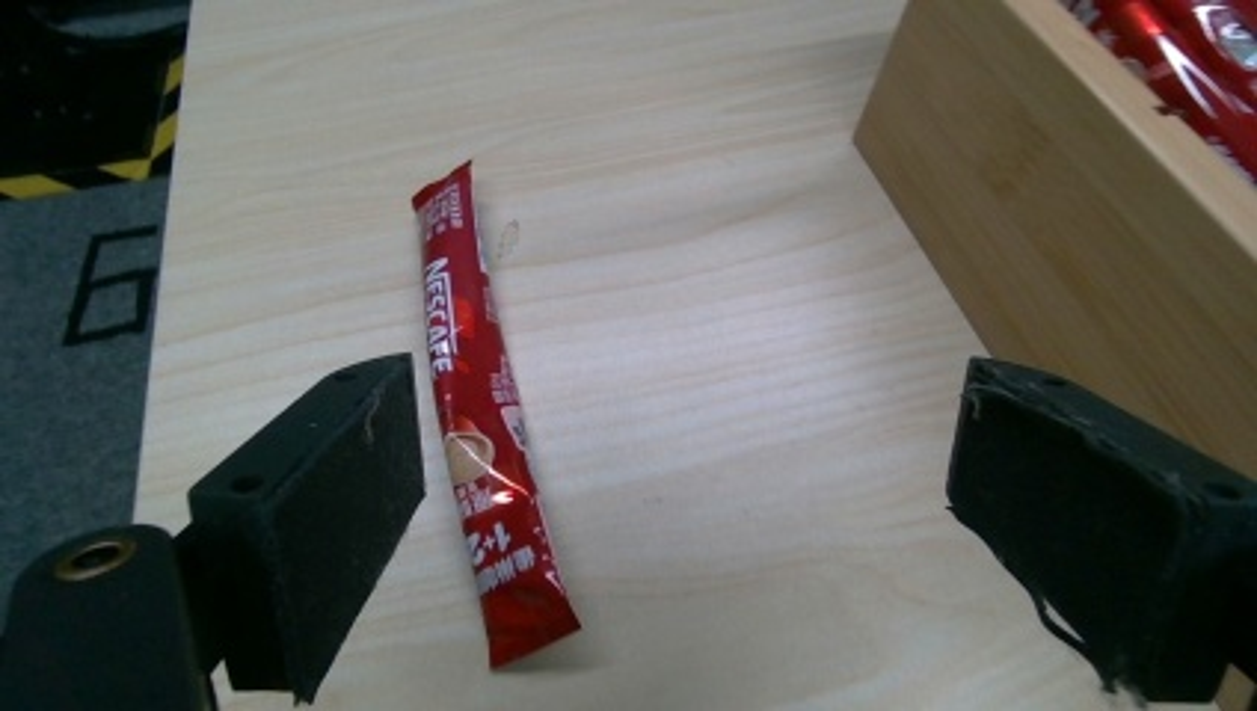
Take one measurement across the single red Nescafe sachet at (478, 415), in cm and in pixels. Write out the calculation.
Real size ≈ 2.1 cm
Edge pixels: (441, 424), (519, 407)
Size in the image = sqrt((519 - 441)^2 + (424 - 407)^2) = 80 px
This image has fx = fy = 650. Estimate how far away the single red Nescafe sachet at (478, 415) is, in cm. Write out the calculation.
Depth = focal length * real size / size in the image = 650 * 2.1 / 80 = 17.1 cm
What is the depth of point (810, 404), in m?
0.18
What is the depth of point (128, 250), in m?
1.01
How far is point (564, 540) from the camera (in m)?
0.16
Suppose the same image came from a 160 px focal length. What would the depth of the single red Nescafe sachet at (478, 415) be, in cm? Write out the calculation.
Depth = focal length * real size / size in the image = 160 * 2.1 / 80 = 4.2 cm
